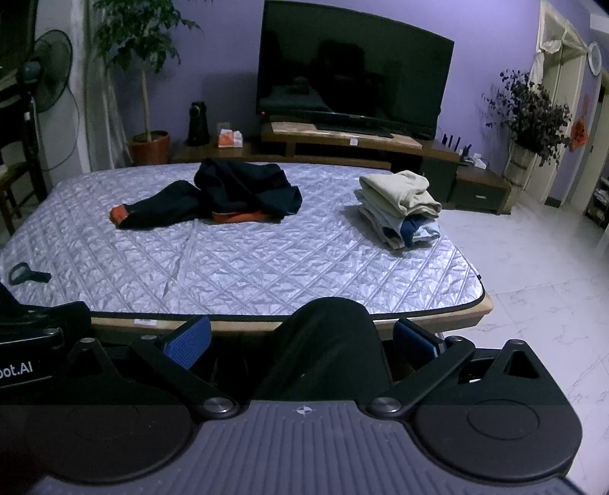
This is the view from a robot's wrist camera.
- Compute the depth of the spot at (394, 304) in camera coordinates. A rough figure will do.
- ~50 cm
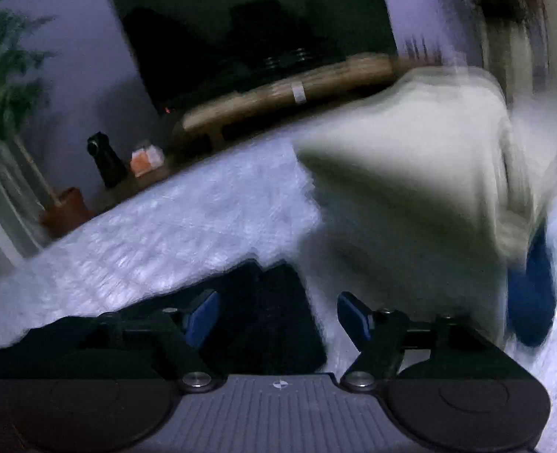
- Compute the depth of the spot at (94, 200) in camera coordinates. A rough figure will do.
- ~108 cm
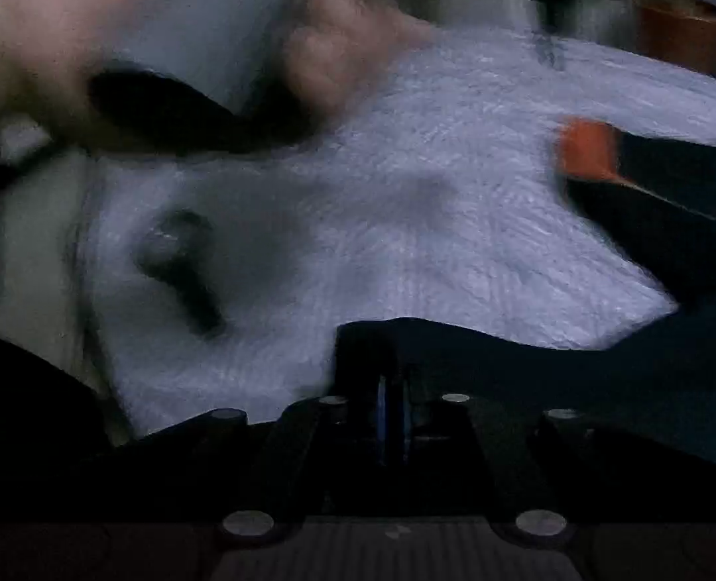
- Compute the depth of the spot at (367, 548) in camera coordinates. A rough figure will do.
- ~5 cm
